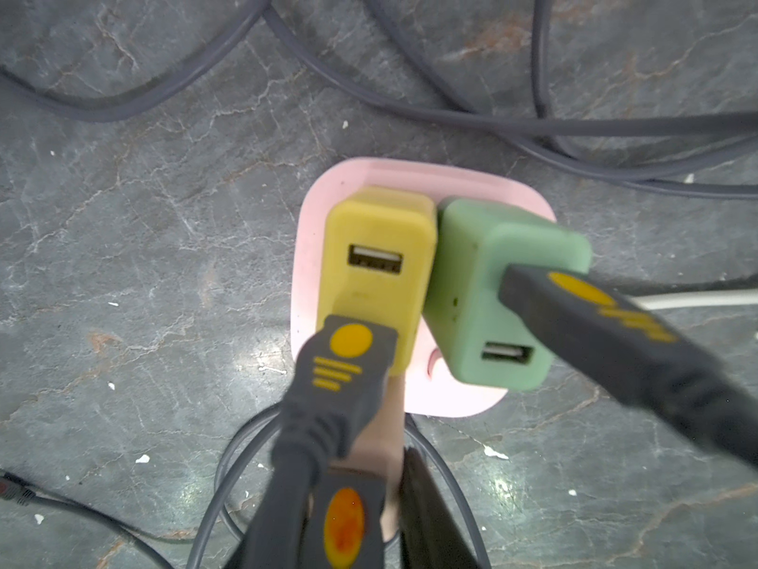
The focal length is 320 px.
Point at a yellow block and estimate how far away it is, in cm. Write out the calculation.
Pixel: (375, 255)
Opposite edges: (321, 269), (427, 287)
Apparent size = sqrt((427 - 321)^2 + (287 - 269)^2) = 108 px
Real size: about 2.8 cm
Distance from the camera = focal length * real size / apparent size = 320 * 2.8 / 108 = 8.3 cm
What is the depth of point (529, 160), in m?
0.13
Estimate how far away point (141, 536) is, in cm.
23.6
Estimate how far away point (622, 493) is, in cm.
18.6
